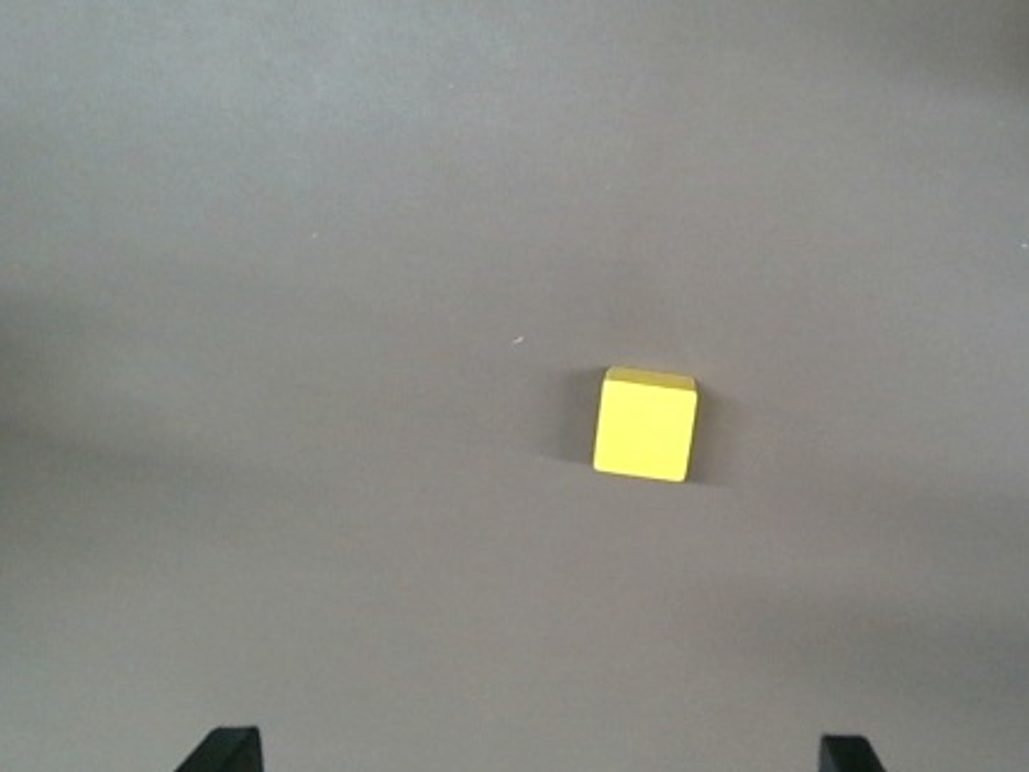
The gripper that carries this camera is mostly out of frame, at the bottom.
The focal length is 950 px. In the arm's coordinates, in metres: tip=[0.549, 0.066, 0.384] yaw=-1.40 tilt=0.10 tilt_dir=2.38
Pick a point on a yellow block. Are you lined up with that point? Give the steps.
Yellow block: at (646, 409)
Going straight down, the gripper lands at: (636, 414)
Gap right in the picture ~ 0.005 m
Gap up in the picture ~ 0.003 m
Picture right, in the arm's axes = (cos(yaw), sin(yaw)) = (cos(-1.40), sin(-1.40)) = (0.170, -0.985)
Picture up, in the arm's axes = (-sin(yaw), cos(yaw)) = (0.985, 0.170)
Move = gap right * picture right + gap up * picture up = 0.005 * (0.170, -0.985) + 0.003 * (0.985, 0.170) = (0.004, -0.004) m
New position = tip + move = (0.549, 0.066) + (0.004, -0.004) = (0.553, 0.062) m
Distance to move = sqrt(0.004**2 + (-0.004)**2) = 0.006 m
Lined up (within 0.02 m)? 0.006 < 0.02, so yes
